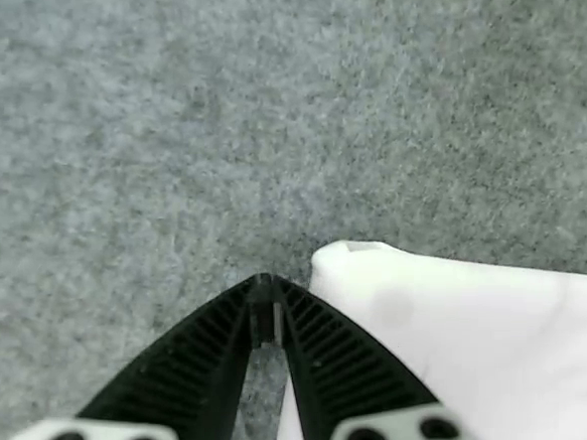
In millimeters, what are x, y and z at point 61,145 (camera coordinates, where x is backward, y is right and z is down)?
(-119, -61, -20)

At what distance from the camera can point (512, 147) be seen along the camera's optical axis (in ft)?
0.451

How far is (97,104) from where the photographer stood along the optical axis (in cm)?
11.9

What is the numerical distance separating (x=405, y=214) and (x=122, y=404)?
0.089 meters

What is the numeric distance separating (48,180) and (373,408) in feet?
0.319

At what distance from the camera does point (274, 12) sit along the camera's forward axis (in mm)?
123

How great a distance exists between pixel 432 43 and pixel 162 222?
3.58 inches

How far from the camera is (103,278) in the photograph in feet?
0.407

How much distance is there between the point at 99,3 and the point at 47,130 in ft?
0.116

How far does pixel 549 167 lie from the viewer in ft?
0.459

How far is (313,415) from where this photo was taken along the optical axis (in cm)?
8.1

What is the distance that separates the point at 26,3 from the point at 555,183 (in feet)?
0.514

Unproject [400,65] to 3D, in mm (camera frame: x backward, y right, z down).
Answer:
(-130, 30, -44)

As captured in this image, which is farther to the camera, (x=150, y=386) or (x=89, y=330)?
(x=89, y=330)

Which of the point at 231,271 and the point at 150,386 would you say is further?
the point at 231,271

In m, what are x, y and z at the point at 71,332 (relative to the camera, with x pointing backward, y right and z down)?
(-0.124, -0.060, 0.030)

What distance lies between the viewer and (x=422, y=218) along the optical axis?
0.444 ft

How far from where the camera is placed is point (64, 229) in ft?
0.399

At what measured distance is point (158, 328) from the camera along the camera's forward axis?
0.127 metres

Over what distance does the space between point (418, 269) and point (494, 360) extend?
0.113 feet

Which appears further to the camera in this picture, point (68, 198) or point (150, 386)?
point (68, 198)
